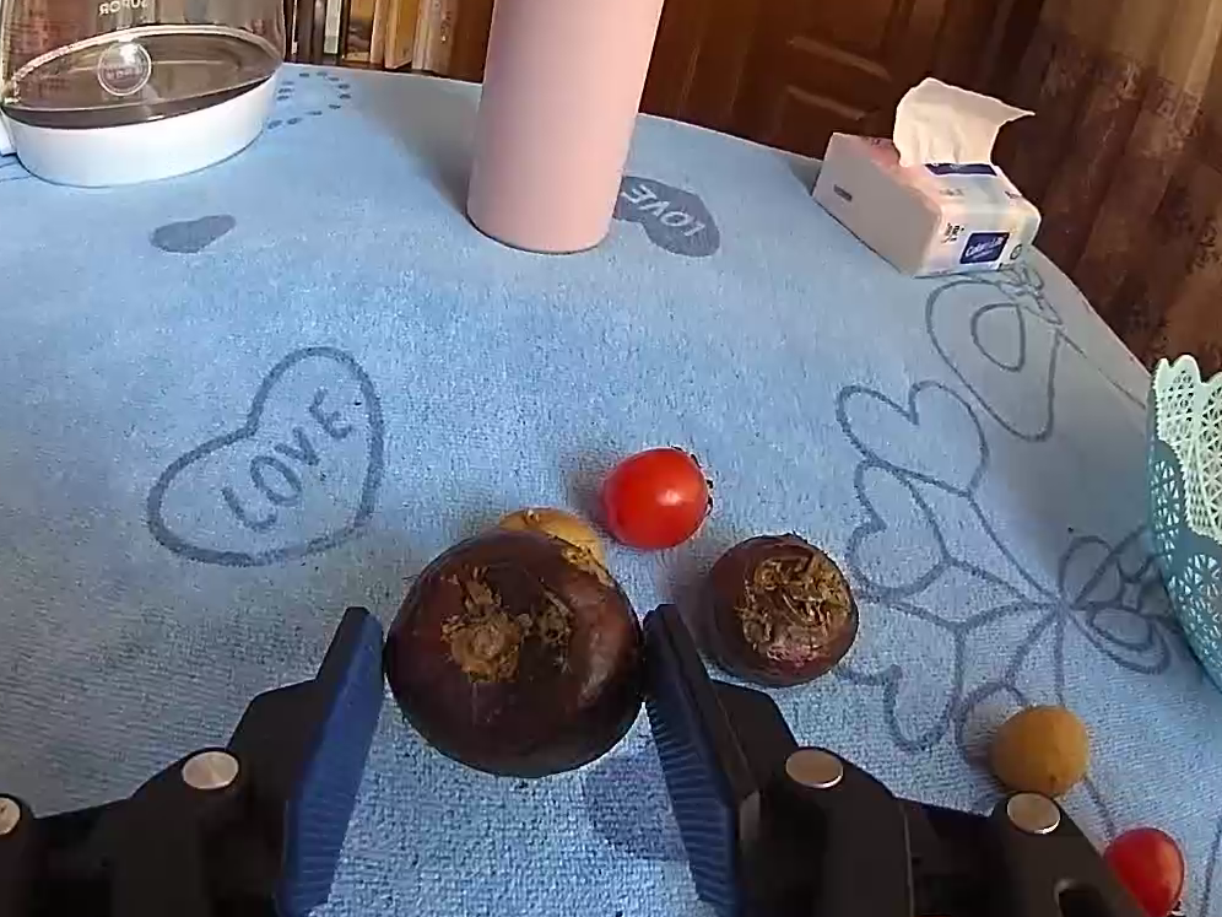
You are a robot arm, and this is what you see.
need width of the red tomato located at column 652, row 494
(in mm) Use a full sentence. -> The span of the red tomato located at column 652, row 494 from edge to edge is 28 mm.
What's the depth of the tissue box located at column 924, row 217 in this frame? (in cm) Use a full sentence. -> The tissue box located at column 924, row 217 appears at a camera distance of 34.2 cm.
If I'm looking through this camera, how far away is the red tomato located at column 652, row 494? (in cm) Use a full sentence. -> The z-distance from the camera to the red tomato located at column 652, row 494 is 18.3 cm.
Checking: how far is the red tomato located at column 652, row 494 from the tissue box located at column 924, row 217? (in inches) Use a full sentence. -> distance from the red tomato located at column 652, row 494 to the tissue box located at column 924, row 217 is roughly 10.8 in
